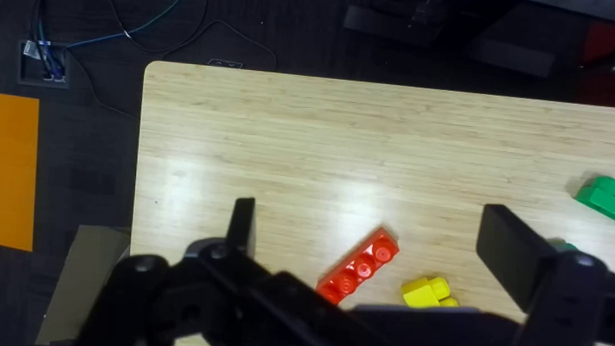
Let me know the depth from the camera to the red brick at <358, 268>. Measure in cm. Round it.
roughly 53 cm
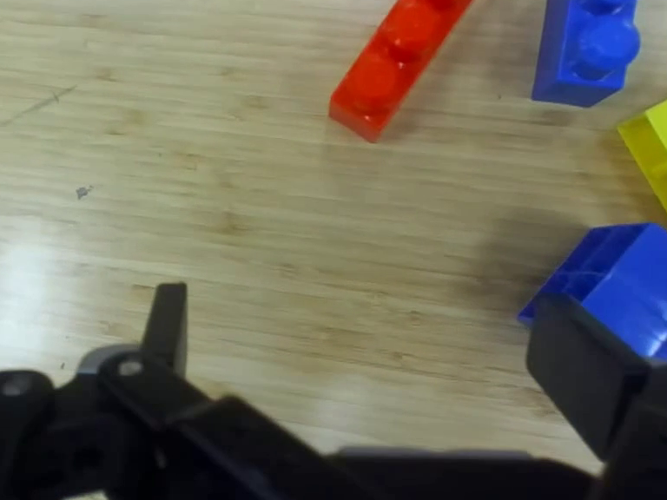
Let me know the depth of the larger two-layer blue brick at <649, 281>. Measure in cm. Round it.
roughly 30 cm
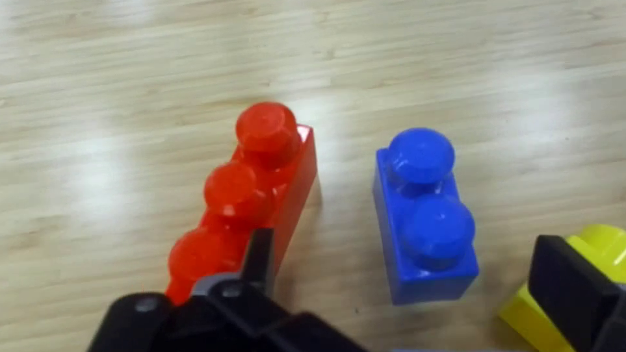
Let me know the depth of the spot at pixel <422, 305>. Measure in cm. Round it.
roughly 21 cm
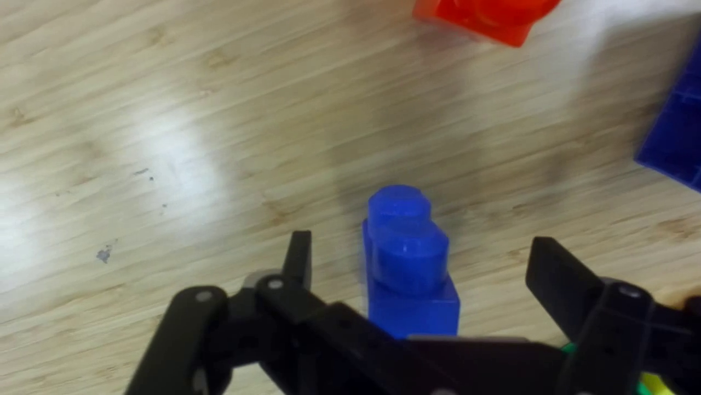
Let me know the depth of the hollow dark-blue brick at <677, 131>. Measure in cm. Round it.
roughly 16 cm
